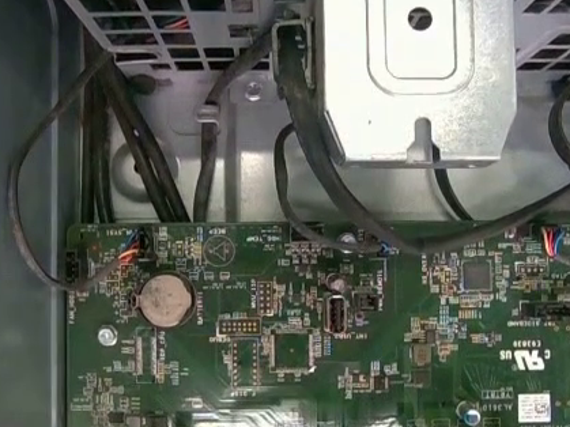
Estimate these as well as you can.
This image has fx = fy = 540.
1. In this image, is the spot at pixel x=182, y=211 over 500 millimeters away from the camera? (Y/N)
N.
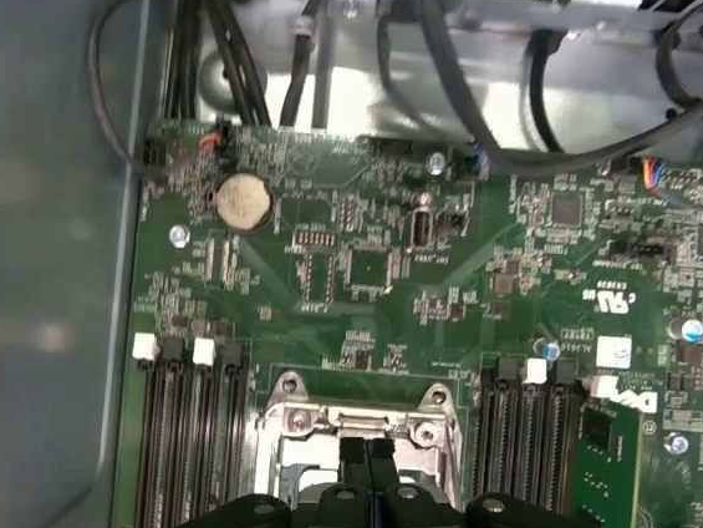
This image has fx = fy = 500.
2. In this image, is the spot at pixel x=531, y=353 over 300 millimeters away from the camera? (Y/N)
N.
